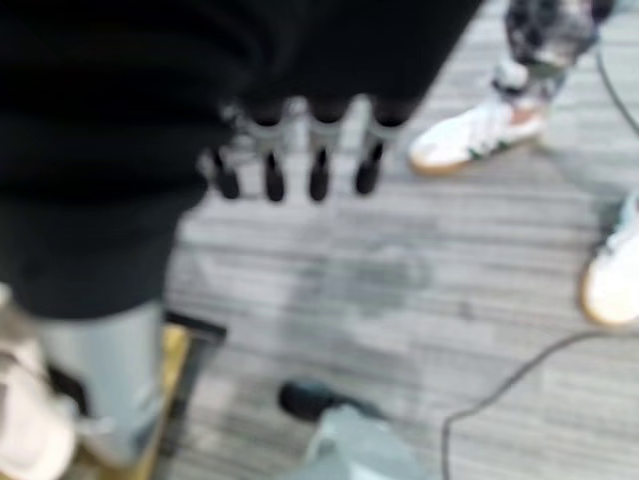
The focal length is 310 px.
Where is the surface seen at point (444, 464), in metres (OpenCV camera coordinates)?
(0.227, 0.340, 0.513)

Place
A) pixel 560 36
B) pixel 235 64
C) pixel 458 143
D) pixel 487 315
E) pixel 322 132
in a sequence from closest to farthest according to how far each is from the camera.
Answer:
1. pixel 235 64
2. pixel 322 132
3. pixel 560 36
4. pixel 487 315
5. pixel 458 143

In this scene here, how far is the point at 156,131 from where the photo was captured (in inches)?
2.82

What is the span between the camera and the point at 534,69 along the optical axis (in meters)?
0.460

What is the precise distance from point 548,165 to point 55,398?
788mm

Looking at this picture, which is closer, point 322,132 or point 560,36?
point 322,132

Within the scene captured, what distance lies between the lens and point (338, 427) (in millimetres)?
345

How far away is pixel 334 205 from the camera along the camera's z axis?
2.374 feet

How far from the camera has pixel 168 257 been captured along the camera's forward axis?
10.6 centimetres

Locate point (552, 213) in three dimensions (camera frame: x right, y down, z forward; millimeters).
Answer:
(459, -77, 585)

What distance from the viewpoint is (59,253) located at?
0.088 meters

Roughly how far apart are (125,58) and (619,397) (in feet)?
2.347

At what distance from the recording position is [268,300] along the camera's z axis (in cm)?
69.9

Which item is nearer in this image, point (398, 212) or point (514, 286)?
point (514, 286)

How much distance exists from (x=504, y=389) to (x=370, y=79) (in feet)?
1.958

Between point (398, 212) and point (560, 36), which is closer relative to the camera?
point (560, 36)

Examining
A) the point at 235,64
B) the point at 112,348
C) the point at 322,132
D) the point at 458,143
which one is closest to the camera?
the point at 235,64

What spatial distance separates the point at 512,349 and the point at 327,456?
423mm

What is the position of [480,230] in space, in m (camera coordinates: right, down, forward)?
(0.341, -0.048, 0.613)

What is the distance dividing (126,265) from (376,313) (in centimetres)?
57.3

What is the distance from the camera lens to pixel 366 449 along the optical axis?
1.002 feet

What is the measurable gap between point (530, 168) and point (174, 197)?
0.735 meters

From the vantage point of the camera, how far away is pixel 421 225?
650 mm
